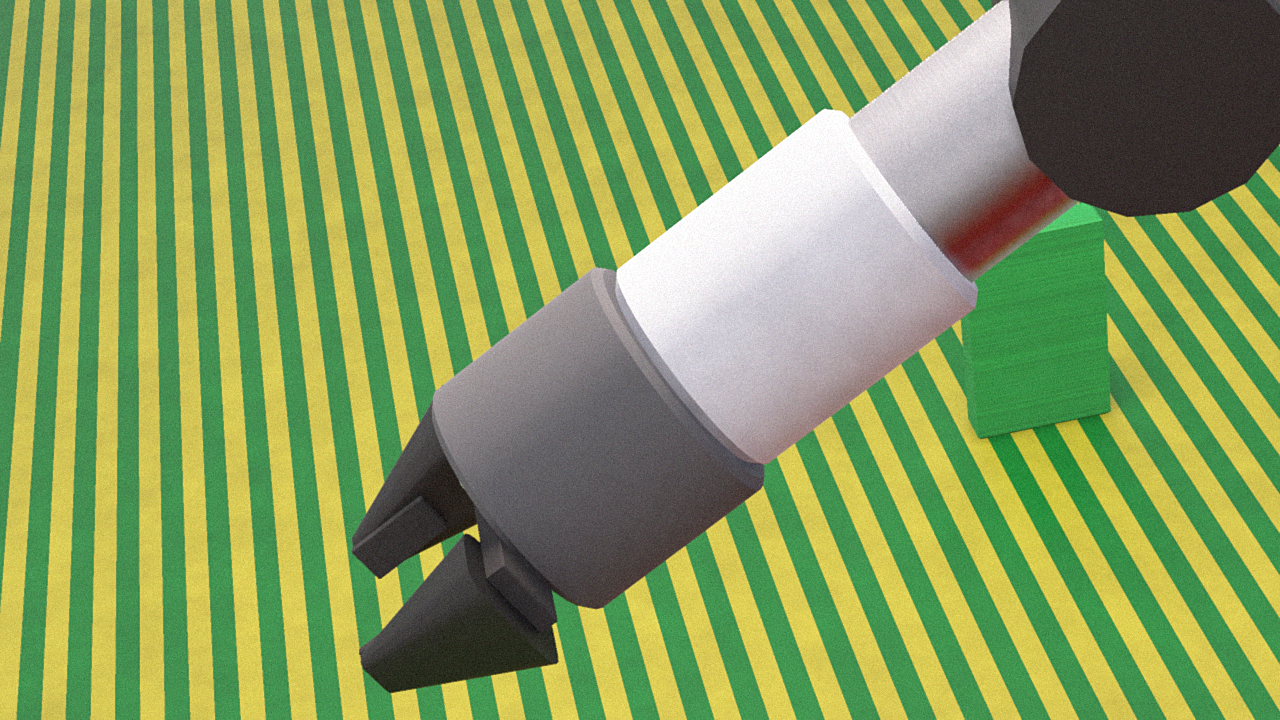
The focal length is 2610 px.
Q: how far is the spot at pixel x=1132, y=589 from the spot at pixel x=246, y=661 in real life
A: around 0.74 meters
Q: What distance separates the spot at pixel x=626, y=333 from the camera?
A: around 0.64 meters
Q: How far does the spot at pixel x=79, y=454 lie from the point of view of this shot?
A: around 2.52 meters
Q: Kindly provide the distance between the spot at pixel x=626, y=333 and the spot at pixel x=411, y=651.
A: around 0.10 meters
Q: closer one? the spot at pixel x=411, y=651 / the spot at pixel x=1132, y=589
A: the spot at pixel x=411, y=651
